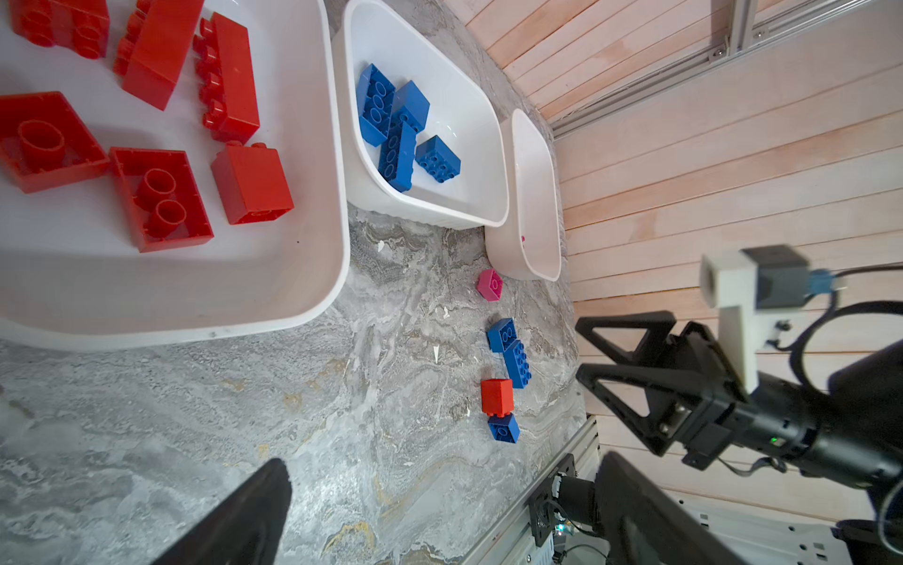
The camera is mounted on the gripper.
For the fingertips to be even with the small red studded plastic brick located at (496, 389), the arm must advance 258 mm.
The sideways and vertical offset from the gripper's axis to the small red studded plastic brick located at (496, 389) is 77 mm right and 209 mm down.
